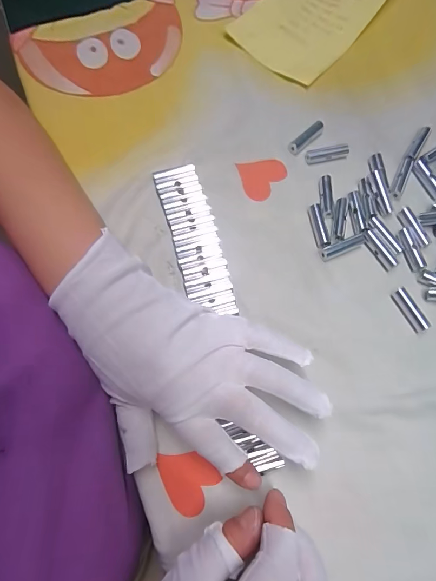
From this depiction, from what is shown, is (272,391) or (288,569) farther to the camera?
(272,391)

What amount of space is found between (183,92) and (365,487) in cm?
36.3

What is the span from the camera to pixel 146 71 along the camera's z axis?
352 mm

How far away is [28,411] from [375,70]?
0.388 metres

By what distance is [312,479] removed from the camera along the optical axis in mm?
206

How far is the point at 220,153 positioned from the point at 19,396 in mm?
245

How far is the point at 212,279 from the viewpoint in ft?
0.852

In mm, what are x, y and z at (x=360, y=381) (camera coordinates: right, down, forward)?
(101, 67, 227)

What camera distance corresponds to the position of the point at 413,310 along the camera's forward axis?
242 mm

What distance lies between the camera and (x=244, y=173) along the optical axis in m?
0.304

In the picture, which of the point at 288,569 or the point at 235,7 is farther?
the point at 235,7

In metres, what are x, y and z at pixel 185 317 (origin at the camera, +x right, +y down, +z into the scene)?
(-0.019, 0.020, 0.206)

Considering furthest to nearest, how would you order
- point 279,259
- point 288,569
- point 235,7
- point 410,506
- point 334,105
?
point 235,7, point 334,105, point 279,259, point 410,506, point 288,569

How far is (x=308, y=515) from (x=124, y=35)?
17.63 inches

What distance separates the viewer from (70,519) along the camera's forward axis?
0.175 m

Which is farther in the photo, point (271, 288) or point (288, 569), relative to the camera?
point (271, 288)

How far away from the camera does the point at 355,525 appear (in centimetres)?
19.2

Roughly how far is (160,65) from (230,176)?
13.7 cm

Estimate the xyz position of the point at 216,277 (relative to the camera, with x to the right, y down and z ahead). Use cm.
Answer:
(-0.1, -0.6, 26.1)

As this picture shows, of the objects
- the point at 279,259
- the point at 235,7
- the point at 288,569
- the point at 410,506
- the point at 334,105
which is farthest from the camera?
the point at 235,7

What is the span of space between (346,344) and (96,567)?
0.704ft

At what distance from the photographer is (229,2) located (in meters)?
0.379

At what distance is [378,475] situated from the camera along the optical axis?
0.666 feet
